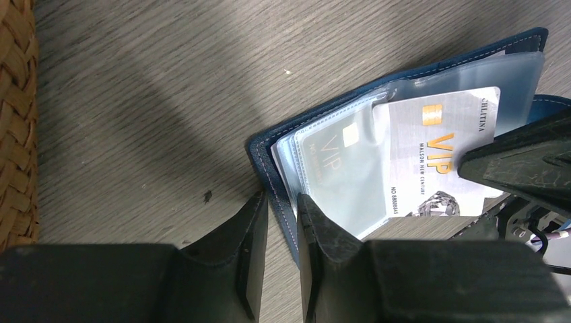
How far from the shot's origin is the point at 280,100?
5.07 inches

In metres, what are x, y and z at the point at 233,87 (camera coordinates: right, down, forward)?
(-0.021, -0.030, 0.118)

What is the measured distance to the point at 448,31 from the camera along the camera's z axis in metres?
0.147

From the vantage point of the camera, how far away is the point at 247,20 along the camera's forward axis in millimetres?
108

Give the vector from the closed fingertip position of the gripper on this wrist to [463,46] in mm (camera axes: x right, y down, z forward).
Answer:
(100, -81, 7)

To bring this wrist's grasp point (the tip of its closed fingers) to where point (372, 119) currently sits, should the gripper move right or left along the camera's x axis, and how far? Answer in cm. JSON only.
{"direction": "right", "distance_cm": 4.6}

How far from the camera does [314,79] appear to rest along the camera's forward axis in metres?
0.130

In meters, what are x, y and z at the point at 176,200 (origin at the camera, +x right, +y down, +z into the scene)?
(-0.050, 0.017, 0.132)

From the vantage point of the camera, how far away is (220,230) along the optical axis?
93mm

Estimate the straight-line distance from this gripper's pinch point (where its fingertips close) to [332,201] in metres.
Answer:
0.032

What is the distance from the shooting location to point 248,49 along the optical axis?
0.113 metres

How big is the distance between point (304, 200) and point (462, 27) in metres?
0.122

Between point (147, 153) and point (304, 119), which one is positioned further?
point (304, 119)

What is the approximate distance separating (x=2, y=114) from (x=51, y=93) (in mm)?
35

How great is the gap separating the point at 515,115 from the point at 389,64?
0.232 feet

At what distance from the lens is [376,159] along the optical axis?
0.158 metres

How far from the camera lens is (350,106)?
0.450ft

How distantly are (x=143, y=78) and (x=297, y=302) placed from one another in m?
0.182

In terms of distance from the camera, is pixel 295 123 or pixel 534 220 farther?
pixel 534 220

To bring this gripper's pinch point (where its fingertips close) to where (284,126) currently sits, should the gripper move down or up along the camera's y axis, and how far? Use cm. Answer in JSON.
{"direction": "up", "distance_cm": 3.5}

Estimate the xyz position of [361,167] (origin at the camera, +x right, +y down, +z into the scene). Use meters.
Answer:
(0.041, 0.003, 0.157)

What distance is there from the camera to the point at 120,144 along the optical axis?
0.111 m

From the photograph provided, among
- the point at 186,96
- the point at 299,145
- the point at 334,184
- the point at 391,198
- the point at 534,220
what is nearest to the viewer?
the point at 186,96

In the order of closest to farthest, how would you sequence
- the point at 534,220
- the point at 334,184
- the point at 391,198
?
the point at 334,184, the point at 391,198, the point at 534,220

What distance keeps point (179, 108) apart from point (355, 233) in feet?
0.427

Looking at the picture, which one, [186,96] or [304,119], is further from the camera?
[304,119]
